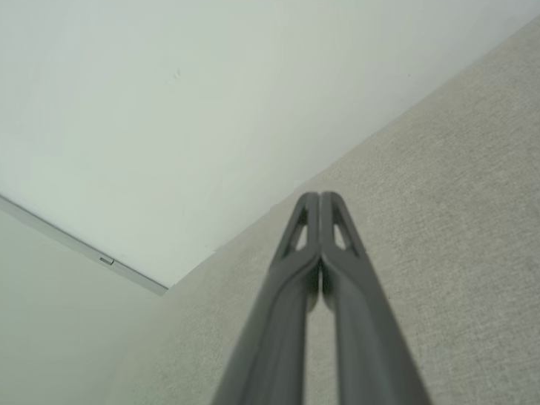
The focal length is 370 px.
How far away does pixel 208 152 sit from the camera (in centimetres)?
78.7

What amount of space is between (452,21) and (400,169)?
12.71 inches

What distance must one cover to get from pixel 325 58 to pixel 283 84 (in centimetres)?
9.0

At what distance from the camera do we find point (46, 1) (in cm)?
64.8

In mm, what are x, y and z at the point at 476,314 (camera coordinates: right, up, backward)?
(120, -66, -199)

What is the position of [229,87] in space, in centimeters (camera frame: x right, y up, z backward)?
(-7.4, 21.5, -67.2)

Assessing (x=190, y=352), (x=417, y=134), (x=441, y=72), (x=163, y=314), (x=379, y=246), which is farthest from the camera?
(x=163, y=314)

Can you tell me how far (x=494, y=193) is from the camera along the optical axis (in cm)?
23.5

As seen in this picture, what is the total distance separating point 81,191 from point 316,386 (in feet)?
2.90

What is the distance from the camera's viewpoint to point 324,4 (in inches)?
21.09

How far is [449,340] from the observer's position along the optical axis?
20.5cm

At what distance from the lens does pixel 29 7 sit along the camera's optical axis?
2.176 ft

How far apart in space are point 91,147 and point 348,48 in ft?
2.01

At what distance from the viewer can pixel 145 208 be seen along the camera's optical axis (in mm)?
960

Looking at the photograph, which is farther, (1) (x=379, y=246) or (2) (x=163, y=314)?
(2) (x=163, y=314)

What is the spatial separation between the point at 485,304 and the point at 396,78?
0.48 meters

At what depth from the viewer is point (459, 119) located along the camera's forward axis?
32.2 cm

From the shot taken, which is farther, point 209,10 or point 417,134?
point 209,10

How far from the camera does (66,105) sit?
31.21 inches

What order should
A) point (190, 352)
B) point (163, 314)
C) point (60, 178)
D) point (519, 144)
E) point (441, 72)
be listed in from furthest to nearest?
point (60, 178)
point (163, 314)
point (441, 72)
point (190, 352)
point (519, 144)

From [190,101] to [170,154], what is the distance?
151 mm

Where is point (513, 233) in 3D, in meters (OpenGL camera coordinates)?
(0.150, -0.019, -0.207)
